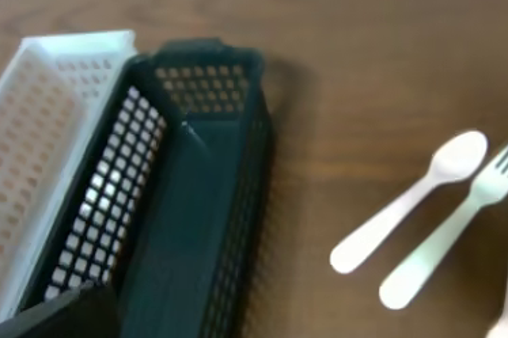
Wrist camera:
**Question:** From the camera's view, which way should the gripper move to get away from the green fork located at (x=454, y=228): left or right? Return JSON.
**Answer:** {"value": "left"}

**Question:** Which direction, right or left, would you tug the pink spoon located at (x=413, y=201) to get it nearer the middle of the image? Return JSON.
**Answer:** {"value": "left"}

